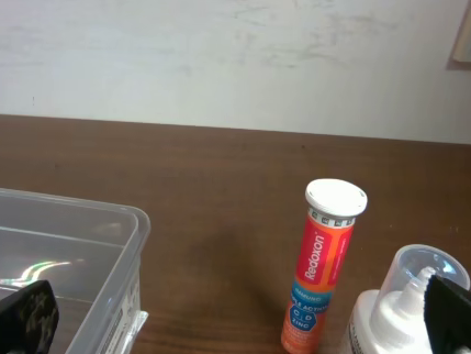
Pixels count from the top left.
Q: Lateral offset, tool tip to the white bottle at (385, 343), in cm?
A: right 7.4 cm
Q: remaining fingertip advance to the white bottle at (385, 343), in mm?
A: 45 mm
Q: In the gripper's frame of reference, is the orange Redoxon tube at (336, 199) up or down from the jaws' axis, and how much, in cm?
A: down 2.5 cm
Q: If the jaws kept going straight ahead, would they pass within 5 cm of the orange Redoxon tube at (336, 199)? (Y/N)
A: N
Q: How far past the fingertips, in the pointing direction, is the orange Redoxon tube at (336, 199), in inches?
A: 4.0 in
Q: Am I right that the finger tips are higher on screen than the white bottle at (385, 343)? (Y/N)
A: Y
